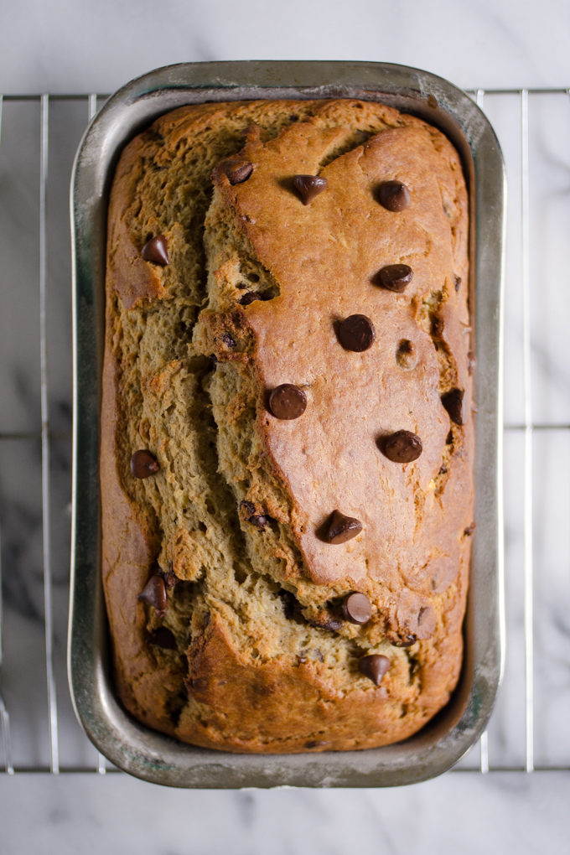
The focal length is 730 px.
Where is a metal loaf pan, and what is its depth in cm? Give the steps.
Position in the image: (489, 426)
Endpoints: (278, 785), (294, 61)
Size in the image = sqrt((294 - 278)**2 + (785 - 61)**2) = 724 px
True size ~ 23.7 cm
Distance = focal length * true size / size in the image = 730 * 23.7 / 724 = 23.9 cm
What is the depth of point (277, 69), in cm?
23.2
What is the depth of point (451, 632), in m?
0.233
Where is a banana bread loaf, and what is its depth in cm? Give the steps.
Position in the image: (286, 422)
Endpoints: (286, 751), (291, 104)
Size in the image = sqrt((291 - 286)**2 + (751 - 104)**2) = 647 px
True size ~ 19.2 cm
Distance = focal length * true size / size in the image = 730 * 19.2 / 647 = 21.7 cm
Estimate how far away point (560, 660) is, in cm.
28.7
